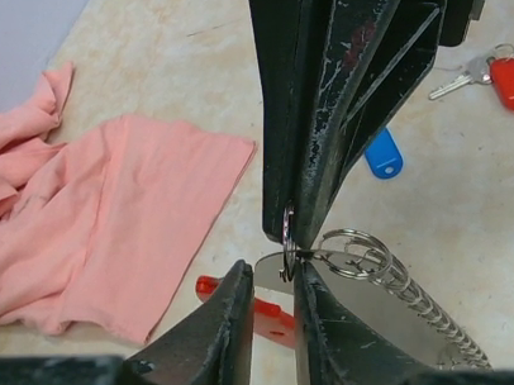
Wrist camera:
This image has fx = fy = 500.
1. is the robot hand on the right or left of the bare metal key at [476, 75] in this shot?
left
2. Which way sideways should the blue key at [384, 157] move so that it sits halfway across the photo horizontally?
left
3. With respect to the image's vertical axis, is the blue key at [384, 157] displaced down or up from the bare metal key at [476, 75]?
down
